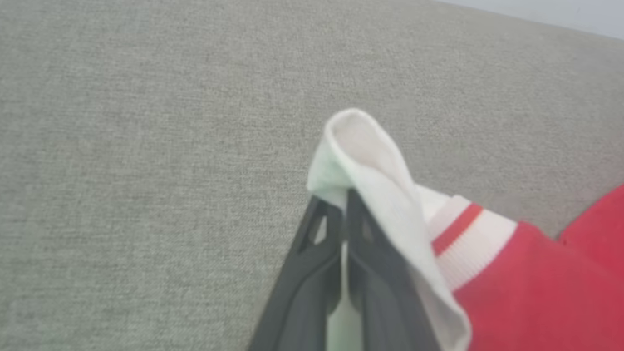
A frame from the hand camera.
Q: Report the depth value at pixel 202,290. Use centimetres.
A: 15.9 centimetres
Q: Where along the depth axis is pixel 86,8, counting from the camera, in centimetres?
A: 26.3 centimetres
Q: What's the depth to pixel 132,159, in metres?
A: 0.190 metres
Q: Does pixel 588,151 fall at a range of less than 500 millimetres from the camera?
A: yep
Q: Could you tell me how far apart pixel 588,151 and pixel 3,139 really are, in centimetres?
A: 32.3 centimetres
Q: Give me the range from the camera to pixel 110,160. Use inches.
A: 7.4 inches
